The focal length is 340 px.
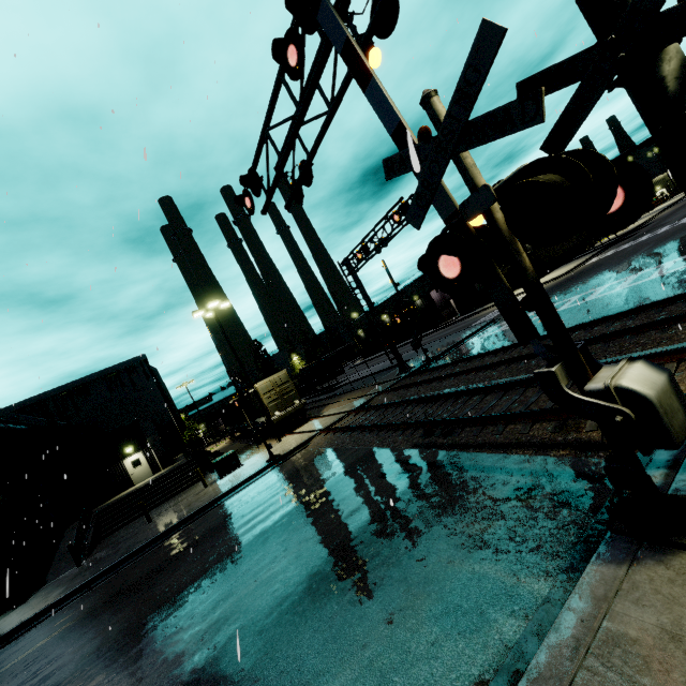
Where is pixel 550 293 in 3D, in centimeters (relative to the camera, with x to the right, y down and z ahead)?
(1618, -389, 2677)

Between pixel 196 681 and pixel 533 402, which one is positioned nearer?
pixel 196 681

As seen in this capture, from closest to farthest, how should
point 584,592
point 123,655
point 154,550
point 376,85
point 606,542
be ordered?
1. point 584,592
2. point 606,542
3. point 376,85
4. point 123,655
5. point 154,550

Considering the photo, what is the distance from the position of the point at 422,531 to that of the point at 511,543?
65.6 inches

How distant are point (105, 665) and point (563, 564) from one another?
9.05 meters

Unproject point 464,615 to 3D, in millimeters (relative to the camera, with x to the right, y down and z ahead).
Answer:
(1426, 3197, 4020)

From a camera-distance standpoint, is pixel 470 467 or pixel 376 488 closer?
pixel 470 467

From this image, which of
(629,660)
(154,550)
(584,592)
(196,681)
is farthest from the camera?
(154,550)

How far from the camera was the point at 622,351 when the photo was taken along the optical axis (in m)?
8.89

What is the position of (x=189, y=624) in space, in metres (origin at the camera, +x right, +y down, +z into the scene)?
(-3.12, 5.70, 6.95)

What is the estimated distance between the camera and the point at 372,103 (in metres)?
4.30

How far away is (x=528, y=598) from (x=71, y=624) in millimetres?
13461

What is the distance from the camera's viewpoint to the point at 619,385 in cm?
314

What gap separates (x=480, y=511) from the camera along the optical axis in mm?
5684

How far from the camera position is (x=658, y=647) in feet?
8.60

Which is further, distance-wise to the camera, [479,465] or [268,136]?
[268,136]

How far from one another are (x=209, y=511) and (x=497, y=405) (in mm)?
12895

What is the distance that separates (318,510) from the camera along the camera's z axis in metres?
9.12

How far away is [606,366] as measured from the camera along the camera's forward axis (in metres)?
3.62

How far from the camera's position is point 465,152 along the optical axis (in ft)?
11.9

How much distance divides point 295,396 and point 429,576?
20.9m

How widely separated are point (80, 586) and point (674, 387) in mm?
18580

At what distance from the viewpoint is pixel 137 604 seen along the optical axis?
366 inches
